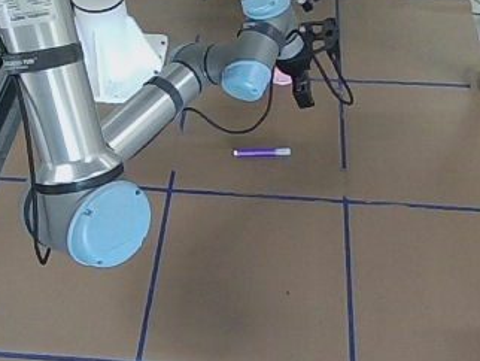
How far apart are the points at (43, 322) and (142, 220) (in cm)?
47.1
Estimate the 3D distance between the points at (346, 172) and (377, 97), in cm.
27.8
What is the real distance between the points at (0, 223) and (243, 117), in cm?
62.2
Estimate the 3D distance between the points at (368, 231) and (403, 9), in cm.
81.4
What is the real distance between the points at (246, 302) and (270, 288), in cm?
5.9
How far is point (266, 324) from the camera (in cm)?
106.9
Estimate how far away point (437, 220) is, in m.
1.213
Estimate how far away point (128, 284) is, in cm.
112.0
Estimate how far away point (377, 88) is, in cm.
145.3
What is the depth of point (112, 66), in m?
1.408
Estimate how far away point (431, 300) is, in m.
1.100
